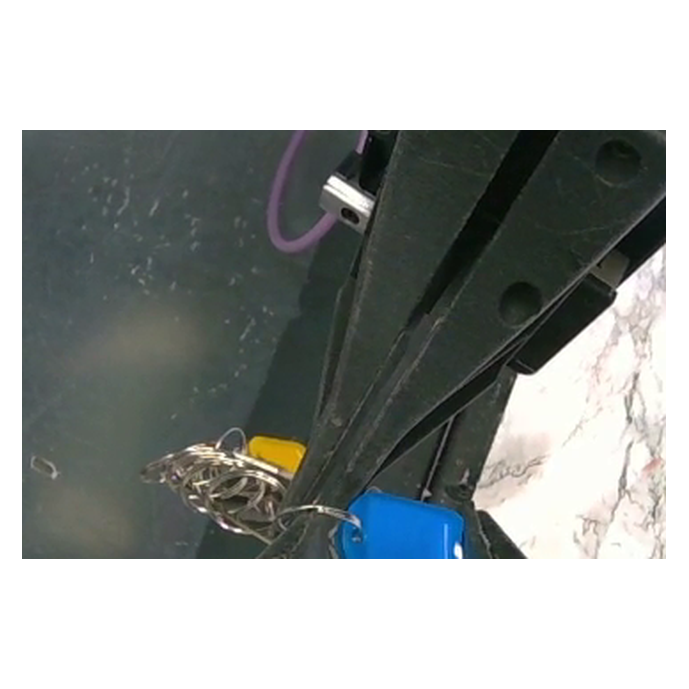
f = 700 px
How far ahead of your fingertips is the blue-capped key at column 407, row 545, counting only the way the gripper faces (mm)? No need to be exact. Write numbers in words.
Six millimetres.
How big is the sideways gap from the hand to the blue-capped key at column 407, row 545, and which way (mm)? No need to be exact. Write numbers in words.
Right by two millimetres.
